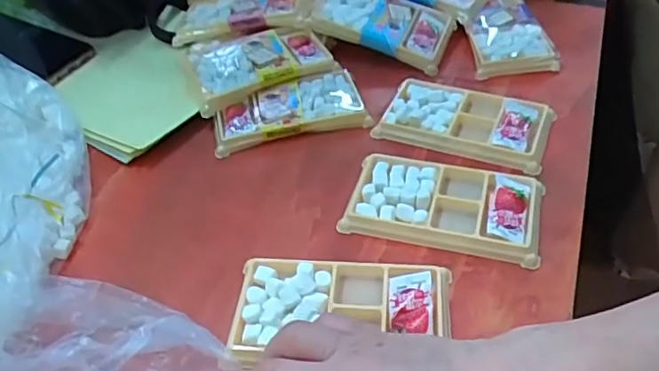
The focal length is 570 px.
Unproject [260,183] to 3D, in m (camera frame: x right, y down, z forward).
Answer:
(-0.056, -0.002, 0.464)

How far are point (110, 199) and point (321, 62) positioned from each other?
8.84 inches

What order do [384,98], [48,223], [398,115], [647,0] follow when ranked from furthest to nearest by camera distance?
[647,0], [384,98], [398,115], [48,223]

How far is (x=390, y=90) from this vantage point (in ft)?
1.770

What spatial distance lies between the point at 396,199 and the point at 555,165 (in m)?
0.132

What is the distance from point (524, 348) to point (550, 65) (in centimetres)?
34.5

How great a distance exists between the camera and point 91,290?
1.197 ft

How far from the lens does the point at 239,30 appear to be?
0.567 meters

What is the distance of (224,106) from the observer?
0.509 m

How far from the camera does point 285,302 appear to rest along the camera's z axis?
0.357 m

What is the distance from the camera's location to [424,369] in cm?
26.8

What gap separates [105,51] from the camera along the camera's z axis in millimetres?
628

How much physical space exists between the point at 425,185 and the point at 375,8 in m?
0.228

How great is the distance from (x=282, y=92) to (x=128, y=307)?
0.786 ft

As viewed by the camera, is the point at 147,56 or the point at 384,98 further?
the point at 147,56

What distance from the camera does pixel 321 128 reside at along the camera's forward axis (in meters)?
0.494

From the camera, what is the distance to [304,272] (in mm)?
371

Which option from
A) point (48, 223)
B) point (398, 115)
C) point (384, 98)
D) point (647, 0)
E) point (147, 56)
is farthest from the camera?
point (647, 0)

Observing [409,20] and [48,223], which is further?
[409,20]

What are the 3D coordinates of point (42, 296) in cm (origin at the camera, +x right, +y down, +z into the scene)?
(-17.8, 6.8, 35.4)

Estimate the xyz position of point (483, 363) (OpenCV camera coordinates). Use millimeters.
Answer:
(72, 83, 267)

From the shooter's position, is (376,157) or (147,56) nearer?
(376,157)
